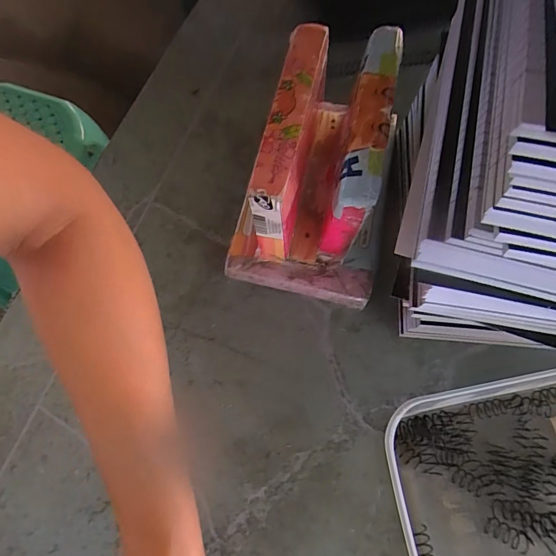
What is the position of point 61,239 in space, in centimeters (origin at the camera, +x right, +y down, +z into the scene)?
(-11.4, -2.0, 21.5)

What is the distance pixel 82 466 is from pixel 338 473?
0.610ft

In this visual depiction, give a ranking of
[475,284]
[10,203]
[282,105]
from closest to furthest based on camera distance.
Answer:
[10,203] < [475,284] < [282,105]

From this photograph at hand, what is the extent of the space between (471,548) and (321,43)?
1.206ft

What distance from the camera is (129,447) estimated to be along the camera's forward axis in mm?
218

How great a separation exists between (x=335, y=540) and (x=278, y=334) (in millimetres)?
151

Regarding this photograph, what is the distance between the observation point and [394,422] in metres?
0.244

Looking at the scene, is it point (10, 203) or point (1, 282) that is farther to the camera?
point (1, 282)

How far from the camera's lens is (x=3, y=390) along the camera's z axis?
1.026 ft

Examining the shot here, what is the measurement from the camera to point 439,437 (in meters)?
0.295

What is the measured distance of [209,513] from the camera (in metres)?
0.285

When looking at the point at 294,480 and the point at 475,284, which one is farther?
the point at 294,480

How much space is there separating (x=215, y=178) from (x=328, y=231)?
160mm

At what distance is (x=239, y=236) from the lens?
1.123 feet

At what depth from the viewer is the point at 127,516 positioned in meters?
0.211

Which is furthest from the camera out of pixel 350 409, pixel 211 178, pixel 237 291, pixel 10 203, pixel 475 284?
pixel 211 178

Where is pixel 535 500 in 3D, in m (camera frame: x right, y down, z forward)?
(0.180, 0.156, 0.285)

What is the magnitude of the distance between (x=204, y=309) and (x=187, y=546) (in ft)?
0.577

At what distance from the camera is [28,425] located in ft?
1.004

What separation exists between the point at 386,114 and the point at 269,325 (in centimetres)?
18.2

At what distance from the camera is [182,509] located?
211 millimetres

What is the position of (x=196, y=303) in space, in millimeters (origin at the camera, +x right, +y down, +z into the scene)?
(-69, 22, 342)
